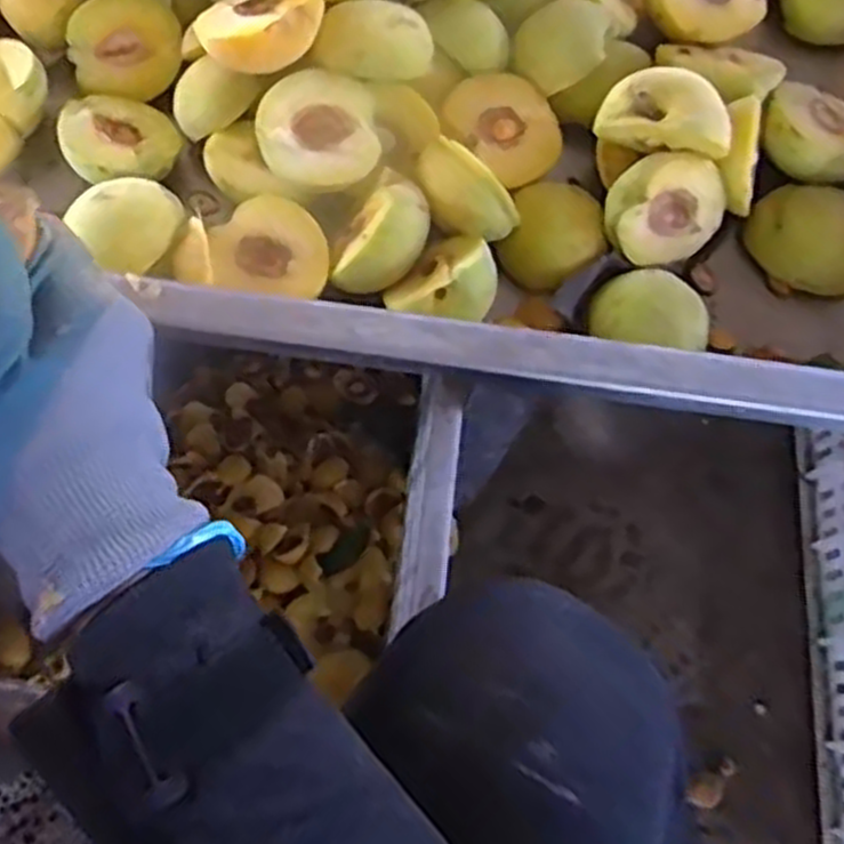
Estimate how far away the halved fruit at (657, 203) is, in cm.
44.1
